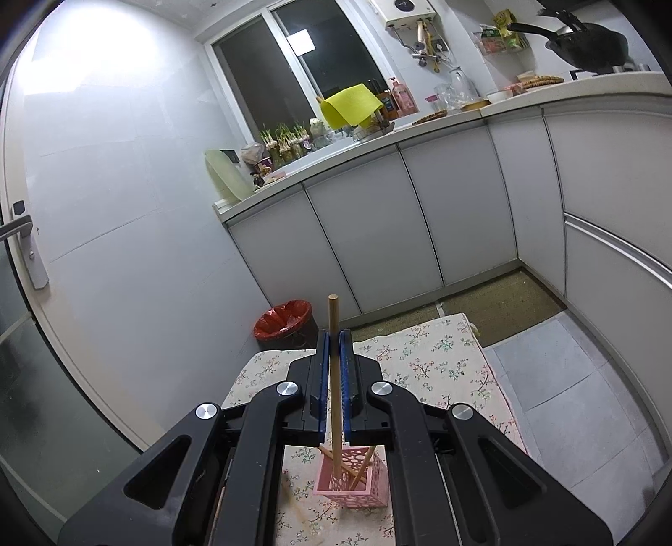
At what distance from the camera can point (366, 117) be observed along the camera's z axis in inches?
40.74

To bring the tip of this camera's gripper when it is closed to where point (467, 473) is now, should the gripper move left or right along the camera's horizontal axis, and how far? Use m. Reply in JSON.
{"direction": "right", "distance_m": 0.030}

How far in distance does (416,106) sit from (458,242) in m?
0.871

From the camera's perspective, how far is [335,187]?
3.139 ft

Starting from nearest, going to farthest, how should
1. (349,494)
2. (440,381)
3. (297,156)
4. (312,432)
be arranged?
(312,432) < (349,494) < (440,381) < (297,156)

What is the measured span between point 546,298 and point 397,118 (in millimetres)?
1208

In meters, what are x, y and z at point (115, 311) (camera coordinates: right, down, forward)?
(-0.554, 0.091, 0.469)

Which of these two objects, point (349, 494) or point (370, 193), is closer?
point (349, 494)

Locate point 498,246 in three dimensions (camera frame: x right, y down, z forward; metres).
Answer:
(0.719, -0.124, 0.984)

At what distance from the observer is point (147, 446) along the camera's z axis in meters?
0.311

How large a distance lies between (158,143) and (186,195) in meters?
0.259

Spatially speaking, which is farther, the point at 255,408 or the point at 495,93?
the point at 495,93

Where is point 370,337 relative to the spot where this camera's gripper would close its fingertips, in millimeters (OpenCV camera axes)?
(151, 245, 1015)

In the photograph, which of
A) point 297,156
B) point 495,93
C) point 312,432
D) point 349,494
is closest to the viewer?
point 312,432

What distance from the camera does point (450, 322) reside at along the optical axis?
0.553m

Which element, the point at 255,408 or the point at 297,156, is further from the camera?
the point at 297,156

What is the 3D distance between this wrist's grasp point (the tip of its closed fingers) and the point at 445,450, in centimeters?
7.9

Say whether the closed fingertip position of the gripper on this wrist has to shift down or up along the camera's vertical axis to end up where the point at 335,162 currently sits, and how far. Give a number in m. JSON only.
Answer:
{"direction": "up", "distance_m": 0.455}

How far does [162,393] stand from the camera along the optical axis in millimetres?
518

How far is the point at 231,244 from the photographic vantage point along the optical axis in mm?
1069

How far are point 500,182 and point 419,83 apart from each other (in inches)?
31.84

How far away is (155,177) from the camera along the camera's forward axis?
0.709 meters

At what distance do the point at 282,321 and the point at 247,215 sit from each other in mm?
479

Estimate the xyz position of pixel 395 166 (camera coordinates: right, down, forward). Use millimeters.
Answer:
(220, -409, 900)

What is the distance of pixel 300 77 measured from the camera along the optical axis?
4.280ft

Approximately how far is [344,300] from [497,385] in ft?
2.771

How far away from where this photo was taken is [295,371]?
3.53 inches
